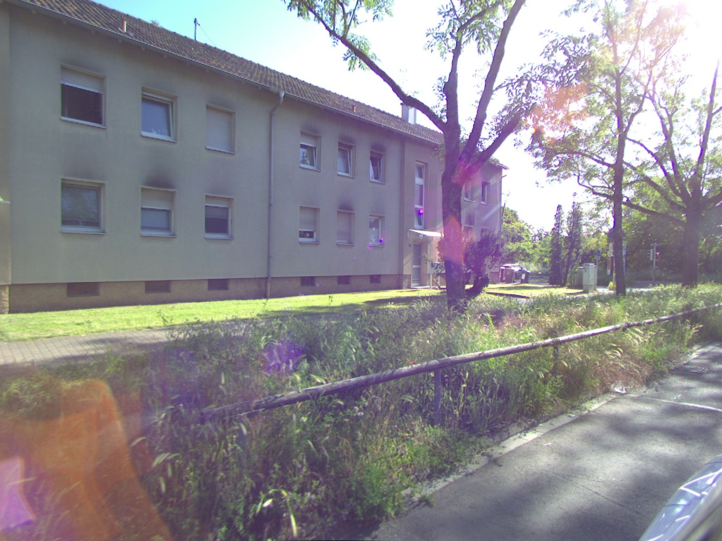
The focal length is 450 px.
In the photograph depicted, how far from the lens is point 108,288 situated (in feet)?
39.2

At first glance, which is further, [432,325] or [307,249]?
[307,249]

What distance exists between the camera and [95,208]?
11862mm

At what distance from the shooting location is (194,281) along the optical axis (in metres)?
13.8

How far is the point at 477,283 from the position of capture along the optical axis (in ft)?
59.9

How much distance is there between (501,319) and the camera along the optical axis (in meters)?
8.71

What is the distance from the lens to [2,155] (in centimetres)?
988

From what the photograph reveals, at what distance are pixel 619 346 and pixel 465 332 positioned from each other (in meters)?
2.24

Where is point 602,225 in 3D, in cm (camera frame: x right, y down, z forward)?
(2704, -489, 5196)

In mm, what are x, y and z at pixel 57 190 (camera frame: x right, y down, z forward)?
(-7704, -1966, 10910)

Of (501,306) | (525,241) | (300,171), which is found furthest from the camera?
(525,241)

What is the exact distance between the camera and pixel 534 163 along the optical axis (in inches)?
864

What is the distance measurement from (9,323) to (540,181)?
2125 cm

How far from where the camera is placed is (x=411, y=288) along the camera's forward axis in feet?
63.4

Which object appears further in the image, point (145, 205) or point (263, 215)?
point (263, 215)

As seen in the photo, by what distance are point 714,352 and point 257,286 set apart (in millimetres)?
12284

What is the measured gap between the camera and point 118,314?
983 cm

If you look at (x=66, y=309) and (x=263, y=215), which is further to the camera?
(x=263, y=215)

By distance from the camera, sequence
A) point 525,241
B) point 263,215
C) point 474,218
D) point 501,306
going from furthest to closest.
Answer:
point 525,241 > point 474,218 > point 263,215 > point 501,306

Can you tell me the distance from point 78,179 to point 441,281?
17.5 metres

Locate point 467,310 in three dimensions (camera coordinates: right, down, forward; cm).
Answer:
(183, 67, 791)

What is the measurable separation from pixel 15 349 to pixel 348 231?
44.8ft

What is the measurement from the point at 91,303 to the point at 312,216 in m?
8.48
